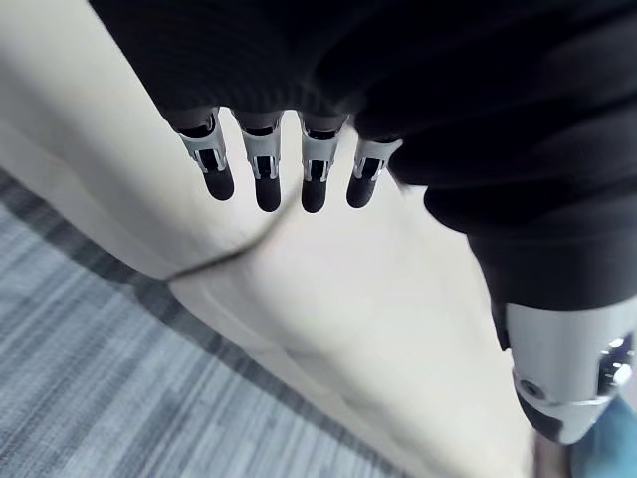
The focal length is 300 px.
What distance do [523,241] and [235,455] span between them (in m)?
0.81

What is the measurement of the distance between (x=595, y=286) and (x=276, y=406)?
2.716 ft

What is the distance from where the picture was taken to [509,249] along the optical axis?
7.0cm

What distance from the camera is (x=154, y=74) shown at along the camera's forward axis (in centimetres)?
6.7

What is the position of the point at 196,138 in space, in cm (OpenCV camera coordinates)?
(-4.9, -4.1, 11.5)

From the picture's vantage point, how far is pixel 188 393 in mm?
617

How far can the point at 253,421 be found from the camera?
720 mm

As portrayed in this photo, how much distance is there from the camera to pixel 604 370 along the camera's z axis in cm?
9.3

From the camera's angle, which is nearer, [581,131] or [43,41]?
[581,131]

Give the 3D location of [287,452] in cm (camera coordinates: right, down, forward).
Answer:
(-10.1, 52.5, 77.7)

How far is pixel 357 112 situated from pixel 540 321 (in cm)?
8.0

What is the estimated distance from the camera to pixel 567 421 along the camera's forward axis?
0.505ft

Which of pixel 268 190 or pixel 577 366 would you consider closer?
pixel 577 366

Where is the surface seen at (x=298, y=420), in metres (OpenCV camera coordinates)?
(-0.076, 0.462, 0.809)

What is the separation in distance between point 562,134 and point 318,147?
11.2 cm

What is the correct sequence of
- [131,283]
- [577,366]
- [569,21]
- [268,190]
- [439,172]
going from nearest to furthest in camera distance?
[569,21]
[439,172]
[577,366]
[268,190]
[131,283]

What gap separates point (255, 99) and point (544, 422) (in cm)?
21.2

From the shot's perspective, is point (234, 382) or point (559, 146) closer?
point (559, 146)

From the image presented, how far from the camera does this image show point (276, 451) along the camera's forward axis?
2.478 ft

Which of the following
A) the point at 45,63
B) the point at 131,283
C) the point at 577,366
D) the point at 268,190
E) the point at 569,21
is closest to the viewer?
the point at 569,21

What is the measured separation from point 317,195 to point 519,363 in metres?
0.14

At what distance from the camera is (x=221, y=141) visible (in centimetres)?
12.9

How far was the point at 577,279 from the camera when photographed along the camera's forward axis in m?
0.07
